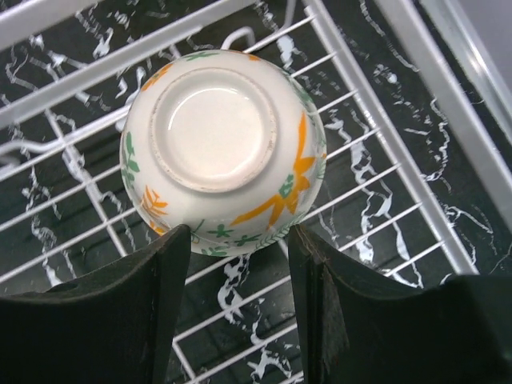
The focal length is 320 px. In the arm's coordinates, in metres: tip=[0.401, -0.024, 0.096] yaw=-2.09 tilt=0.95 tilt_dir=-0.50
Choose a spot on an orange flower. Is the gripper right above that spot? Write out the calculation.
Orange flower: pixel (296, 183)
Where the gripper would land: (239, 230)
Offset right in the picture ≈ 0.026 m
Offset up in the picture ≈ 0.022 m
Picture right, in the arm's axes = (cos(yaw), sin(yaw)) = (cos(-2.09), sin(-2.09)) = (-0.496, -0.868)
Picture up, in the arm's axes = (-sin(yaw), cos(yaw)) = (0.868, -0.496)
Move = offset right · picture right + offset up · picture up = 0.026 · (-0.496, -0.868) + 0.022 · (0.868, -0.496) = (0.006, -0.033) m
Target = tip + move = (0.401, -0.024) + (0.006, -0.033) = (0.407, -0.057) m
Length of the move = √(0.006² + (-0.033)²) = 0.034 m
Lined up (within 0.02 m)? 0.034 ≥ 0.02, so no
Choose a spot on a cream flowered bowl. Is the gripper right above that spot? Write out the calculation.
Cream flowered bowl: pixel (222, 139)
Where the gripper would land: (239, 230)
Offset right in the picture ≈ -0.006 m
Offset up in the picture ≈ 0.039 m
Picture right, in the arm's axes = (cos(yaw), sin(yaw)) = (cos(-2.09), sin(-2.09)) = (-0.496, -0.868)
Picture up, in the arm's axes = (-sin(yaw), cos(yaw)) = (0.868, -0.496)
Move = offset right · picture right + offset up · picture up = -0.006 · (-0.496, -0.868) + 0.039 · (0.868, -0.496) = (0.037, -0.014) m
Target = tip + move = (0.401, -0.024) + (0.037, -0.014) = (0.438, -0.038) m
Length of the move = √(0.037² + (-0.014)²) = 0.040 m
Lined up (within 0.02 m)? 0.040 ≥ 0.02, so no
